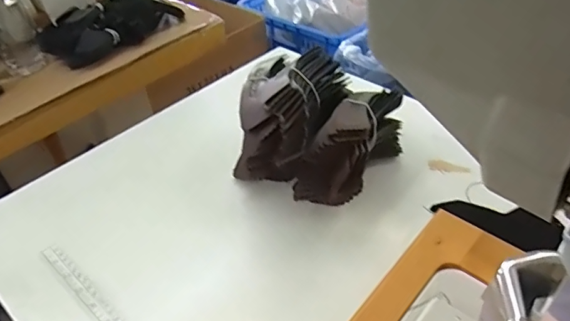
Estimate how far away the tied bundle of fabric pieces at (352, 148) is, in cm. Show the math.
Endpoints: (397, 91), (314, 203)
Real span ≈ 15.3 cm
Span in pixels = √((397 - 314)² + (203 - 91)²) = 139 px
Focal length ≈ 470 px
Distance = focal length · real span / span in pixels = 470 · 15.3 / 139 = 51.7 cm
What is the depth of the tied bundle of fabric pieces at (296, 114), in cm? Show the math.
Endpoints: (319, 47), (237, 178)
Real span ≈ 17.7 cm
Span in pixels = √((319 - 237)² + (178 - 47)²) = 155 px
Distance = focal length · real span / span in pixels = 470 · 17.7 / 155 = 53.7 cm
